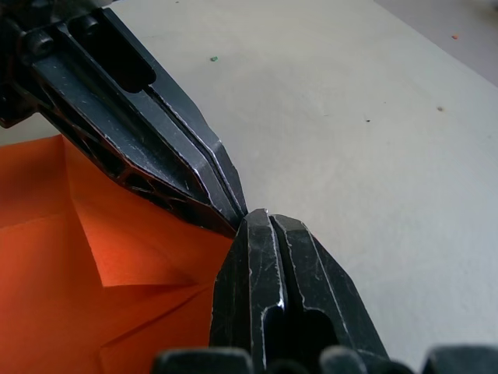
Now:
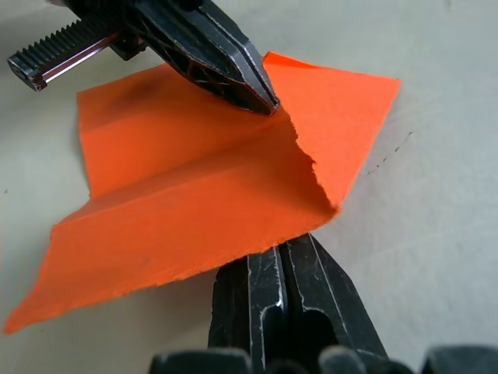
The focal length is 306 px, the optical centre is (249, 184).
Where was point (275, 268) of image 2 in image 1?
on the gripper
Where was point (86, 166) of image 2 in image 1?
out of view
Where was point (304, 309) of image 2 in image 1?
on the gripper
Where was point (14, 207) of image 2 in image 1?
out of view
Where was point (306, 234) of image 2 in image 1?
on the gripper
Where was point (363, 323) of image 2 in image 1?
on the gripper
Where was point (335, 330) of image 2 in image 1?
on the gripper
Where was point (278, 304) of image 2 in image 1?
on the gripper
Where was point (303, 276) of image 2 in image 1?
on the gripper
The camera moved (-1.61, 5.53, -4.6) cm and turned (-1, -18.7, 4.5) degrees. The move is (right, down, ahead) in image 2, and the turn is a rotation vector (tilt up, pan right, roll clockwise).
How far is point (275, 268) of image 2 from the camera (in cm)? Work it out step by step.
Same point in image 1: it moves with the camera, so can't triangulate
Estimated depth ≈ 6.5 cm
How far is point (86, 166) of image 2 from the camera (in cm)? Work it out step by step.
Same point in image 1: out of view, so can't triangulate
Estimated depth ≈ 14.2 cm
